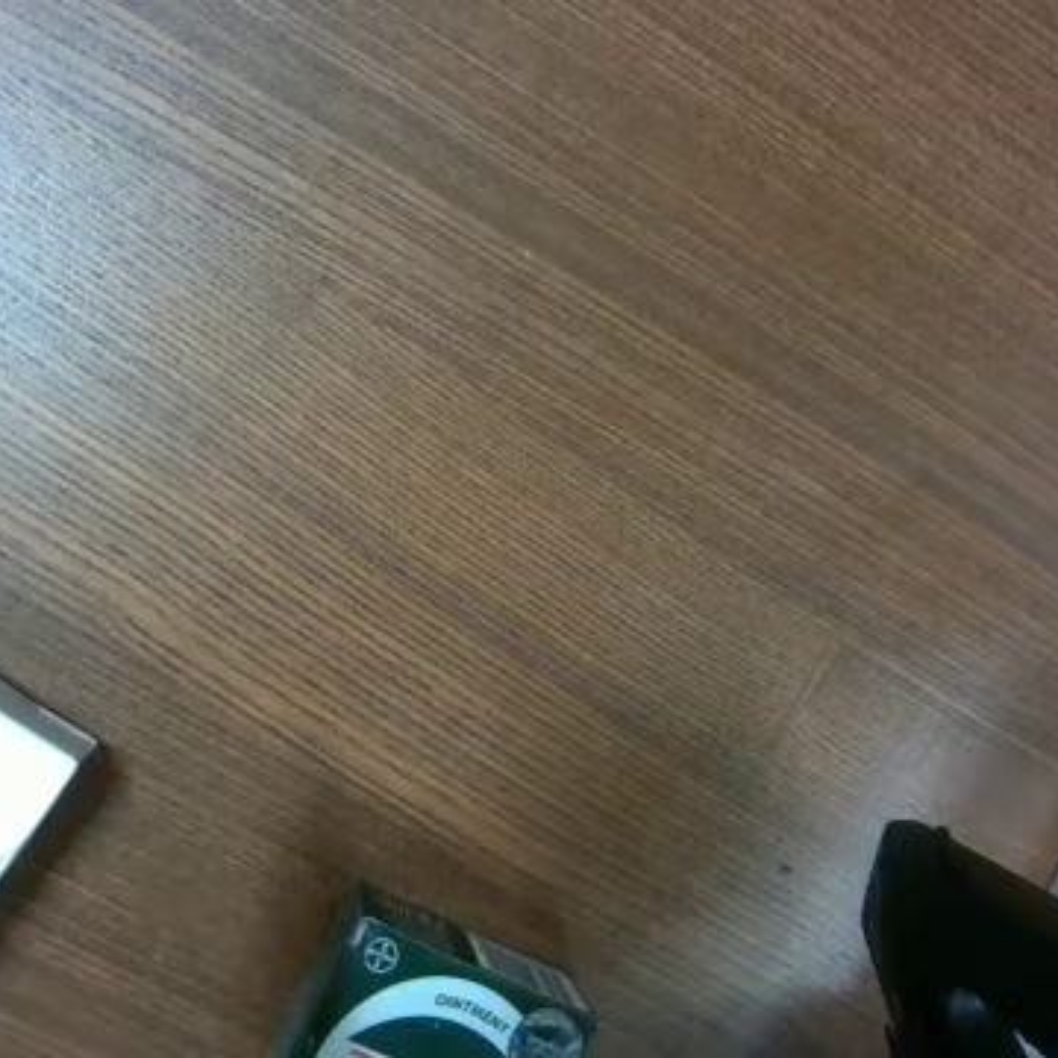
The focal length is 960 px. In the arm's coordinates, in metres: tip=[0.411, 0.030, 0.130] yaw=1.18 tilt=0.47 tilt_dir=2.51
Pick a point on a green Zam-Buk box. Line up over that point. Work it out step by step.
Green Zam-Buk box: pixel (421, 988)
Spot straight below the gripper: (339, 667)
Error right in the image ≈ 0.017 m
Error up in the image ≈ -0.069 m
Image right, in the arm's axes = (cos(yaw), sin(yaw)) = (cos(1.18), sin(1.18)) = (0.381, 0.925)
Image up, in the arm's axes = (-sin(yaw), cos(yaw)) = (-0.925, 0.381)
Move = error right × image right + error up × image up = 0.017 × (0.381, 0.925) + (-0.069) × (-0.925, 0.381) = (0.070, -0.011) m
New position = tip + move = (0.411, 0.030) + (0.070, -0.011) = (0.481, 0.019) m
Distance to move = √(0.070² + (-0.011)²) = 0.071 m
Already lined up (within 0.02 m)? 0.071 ≥ 0.02, so no
